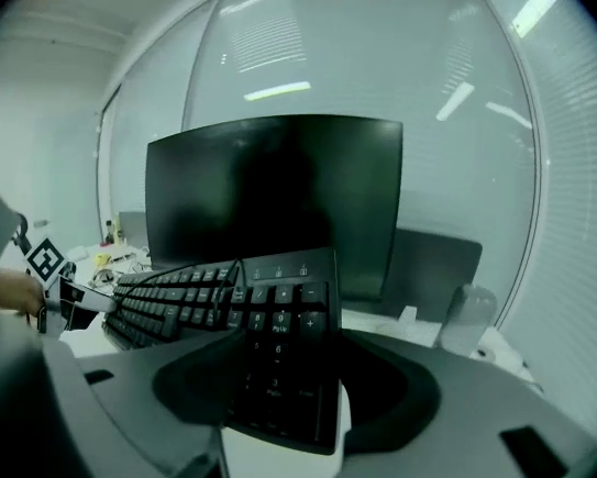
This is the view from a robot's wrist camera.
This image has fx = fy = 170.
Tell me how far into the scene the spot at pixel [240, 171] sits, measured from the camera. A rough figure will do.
The camera is 299 mm from the spot at pixel [240, 171].
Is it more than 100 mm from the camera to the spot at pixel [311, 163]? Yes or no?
Yes
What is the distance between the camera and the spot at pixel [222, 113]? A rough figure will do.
Around 469 mm.
